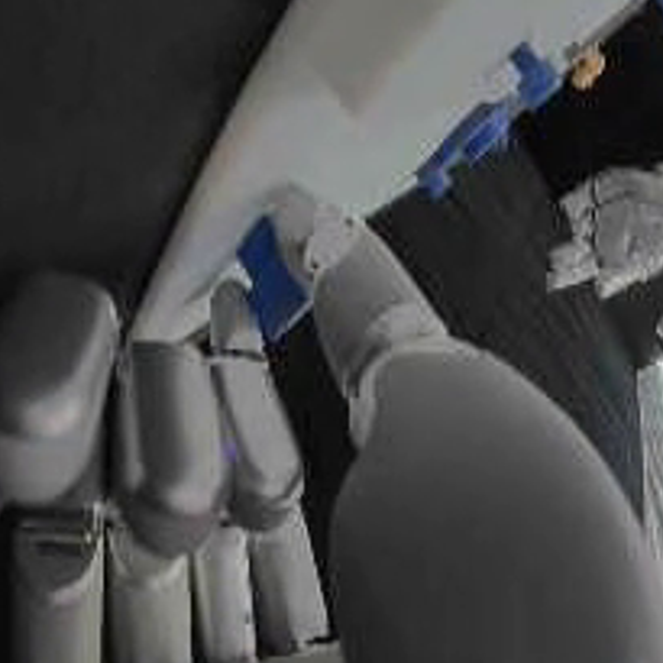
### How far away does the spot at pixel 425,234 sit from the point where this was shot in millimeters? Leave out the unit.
1500

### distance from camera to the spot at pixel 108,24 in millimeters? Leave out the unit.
47

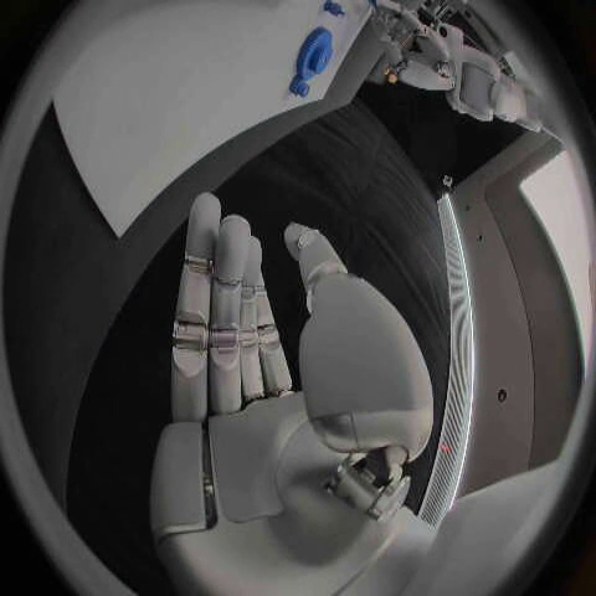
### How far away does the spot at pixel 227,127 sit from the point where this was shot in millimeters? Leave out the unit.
125

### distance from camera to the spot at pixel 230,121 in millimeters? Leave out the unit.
122

